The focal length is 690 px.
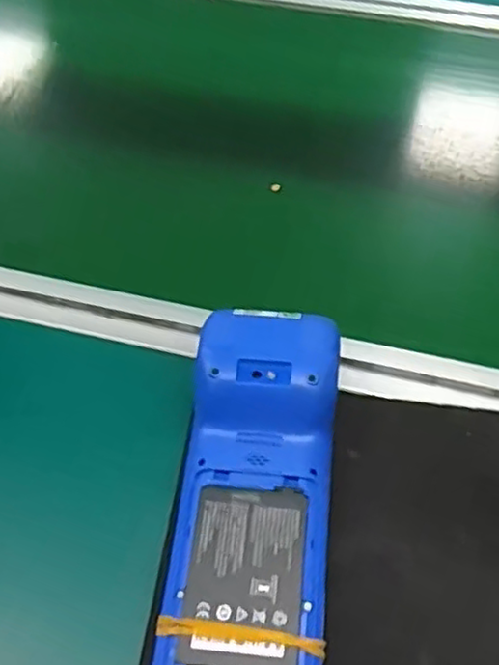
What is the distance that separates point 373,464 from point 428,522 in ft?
0.145

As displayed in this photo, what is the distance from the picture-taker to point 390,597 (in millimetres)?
352

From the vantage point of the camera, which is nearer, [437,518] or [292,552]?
[292,552]

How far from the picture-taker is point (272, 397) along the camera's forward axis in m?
0.375

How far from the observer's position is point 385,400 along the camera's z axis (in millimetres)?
420

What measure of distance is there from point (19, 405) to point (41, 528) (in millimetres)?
99

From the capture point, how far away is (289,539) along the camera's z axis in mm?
349

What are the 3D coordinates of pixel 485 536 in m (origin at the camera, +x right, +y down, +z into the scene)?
(0.131, 0.114, 0.374)

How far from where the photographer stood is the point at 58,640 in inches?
20.78

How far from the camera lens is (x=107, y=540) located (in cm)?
55.4

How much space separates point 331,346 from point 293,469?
7.3cm

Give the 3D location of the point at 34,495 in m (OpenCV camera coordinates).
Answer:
(-0.164, 0.125, 0.523)

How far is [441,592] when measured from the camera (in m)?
0.355

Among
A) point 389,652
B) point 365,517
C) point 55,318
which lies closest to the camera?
point 389,652

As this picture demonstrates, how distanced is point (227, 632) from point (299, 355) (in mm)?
147

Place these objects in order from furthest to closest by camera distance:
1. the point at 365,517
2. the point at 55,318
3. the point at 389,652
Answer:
the point at 55,318
the point at 365,517
the point at 389,652

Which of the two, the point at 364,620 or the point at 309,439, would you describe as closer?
the point at 364,620

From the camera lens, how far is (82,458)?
1.780 ft

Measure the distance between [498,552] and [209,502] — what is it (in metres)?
0.161

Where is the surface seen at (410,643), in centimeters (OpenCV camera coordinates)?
(8.2, 15.9, 34.1)

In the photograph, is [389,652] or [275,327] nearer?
[389,652]

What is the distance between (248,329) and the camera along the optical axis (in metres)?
0.389
